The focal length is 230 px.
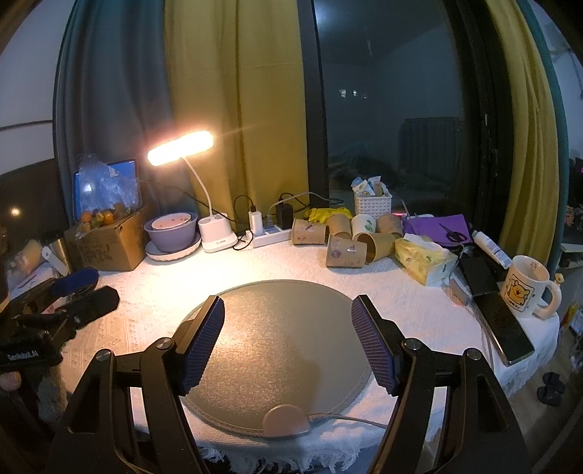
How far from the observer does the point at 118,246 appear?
1.497ft

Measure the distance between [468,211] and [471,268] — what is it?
2.479 ft

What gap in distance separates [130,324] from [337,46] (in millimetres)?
924

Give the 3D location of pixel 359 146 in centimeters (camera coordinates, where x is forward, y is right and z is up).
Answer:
(69.1, 22.8, 30.1)

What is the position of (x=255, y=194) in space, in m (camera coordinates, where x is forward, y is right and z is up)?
(0.641, -0.103, 0.122)

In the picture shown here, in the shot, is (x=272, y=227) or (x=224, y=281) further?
(x=272, y=227)

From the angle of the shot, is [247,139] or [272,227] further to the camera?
[272,227]

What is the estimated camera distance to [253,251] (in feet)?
1.941

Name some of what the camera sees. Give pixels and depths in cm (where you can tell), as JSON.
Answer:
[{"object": "phone", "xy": [507, 328]}, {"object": "cardboard box", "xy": [110, 244], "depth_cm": 44.9}, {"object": "tissue pack", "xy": [424, 258], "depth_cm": 38.2}, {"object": "purple bowl", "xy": [172, 232], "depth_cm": 53.4}, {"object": "power strip", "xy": [271, 234], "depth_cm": 62.0}, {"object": "bear mug", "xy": [525, 288]}]

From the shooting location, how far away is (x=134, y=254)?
508mm

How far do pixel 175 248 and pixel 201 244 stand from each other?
0.304 feet

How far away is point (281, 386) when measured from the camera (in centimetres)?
23.3

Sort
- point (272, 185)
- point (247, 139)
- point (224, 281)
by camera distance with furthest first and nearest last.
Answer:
point (272, 185), point (247, 139), point (224, 281)

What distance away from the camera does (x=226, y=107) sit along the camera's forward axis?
518 millimetres

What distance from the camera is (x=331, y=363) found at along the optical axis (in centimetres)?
26.2

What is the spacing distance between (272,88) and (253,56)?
0.109 metres

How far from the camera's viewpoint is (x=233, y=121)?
0.547 m

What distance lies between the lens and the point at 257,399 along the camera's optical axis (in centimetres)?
21.7
